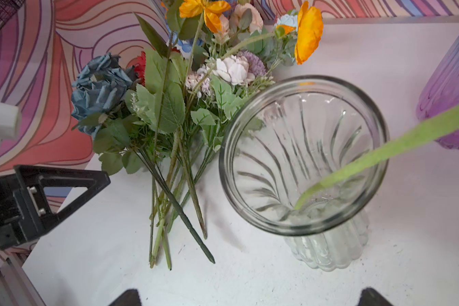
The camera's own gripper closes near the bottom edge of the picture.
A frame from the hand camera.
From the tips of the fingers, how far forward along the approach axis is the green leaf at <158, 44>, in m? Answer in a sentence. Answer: The approach depth from the fingertips to the green leaf at <158, 44> is about 0.363 m.
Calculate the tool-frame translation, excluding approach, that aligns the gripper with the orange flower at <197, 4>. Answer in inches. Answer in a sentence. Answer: The sideways and vertical offset from the gripper's axis to the orange flower at <197, 4> is 2.8 in to the left and 5.6 in up.
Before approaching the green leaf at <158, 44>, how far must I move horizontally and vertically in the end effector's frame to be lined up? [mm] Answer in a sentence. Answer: Aligning the claw with the green leaf at <158, 44> in the gripper's frame takes 143 mm to the left and 92 mm up.
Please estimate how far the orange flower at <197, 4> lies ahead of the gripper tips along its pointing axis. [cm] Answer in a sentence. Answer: The orange flower at <197, 4> lies ahead of the gripper tips, along the gripper axis, by 35.2 cm.
